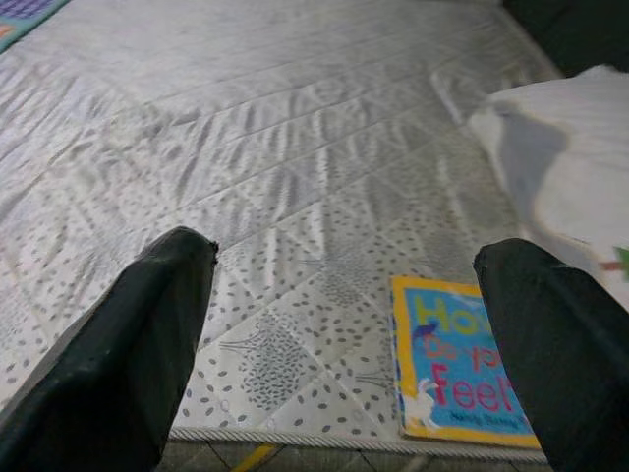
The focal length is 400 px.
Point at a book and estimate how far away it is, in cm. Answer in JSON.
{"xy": [455, 392], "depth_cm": 40.4}
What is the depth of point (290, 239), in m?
0.531
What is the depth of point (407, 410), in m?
0.386
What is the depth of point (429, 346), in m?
0.436
